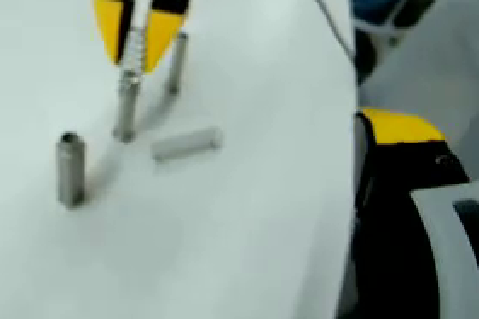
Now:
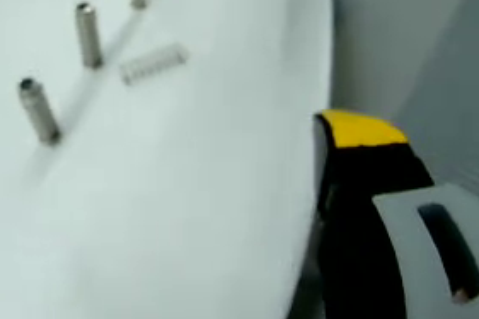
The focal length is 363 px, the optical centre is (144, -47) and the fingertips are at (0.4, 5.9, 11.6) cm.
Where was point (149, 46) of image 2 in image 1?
[182, 129]
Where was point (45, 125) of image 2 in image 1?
[72, 185]
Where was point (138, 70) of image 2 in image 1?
[170, 151]
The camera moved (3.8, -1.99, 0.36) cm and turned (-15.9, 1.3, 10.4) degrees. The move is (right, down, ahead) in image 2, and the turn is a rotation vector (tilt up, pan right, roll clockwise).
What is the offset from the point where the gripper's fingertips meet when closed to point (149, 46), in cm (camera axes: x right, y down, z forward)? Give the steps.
Same point in image 1: (182, 129)
Lens distortion: too large to triangulate
Depth ≈ 29.2 cm
Right of the camera ≈ 0.4 cm
Down from the camera ≈ 7.7 cm
Offset = (right, down, depth) − fingertips = (0.4, 7.7, 29.2) − (0.4, 5.9, 11.6) = (0.0, 1.8, 17.6) cm
Between the fingers? no
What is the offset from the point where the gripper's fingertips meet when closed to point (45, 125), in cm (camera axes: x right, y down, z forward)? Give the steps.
Same point in image 1: (72, 185)
Lens distortion: too large to triangulate
Depth ≈ 20.4 cm
Right of the camera ≈ -6.2 cm
Down from the camera ≈ 10.8 cm
Offset = (right, down, depth) − fingertips = (-6.2, 10.8, 20.4) − (0.4, 5.9, 11.6) = (-6.6, 4.9, 8.8) cm
Between the fingers? no
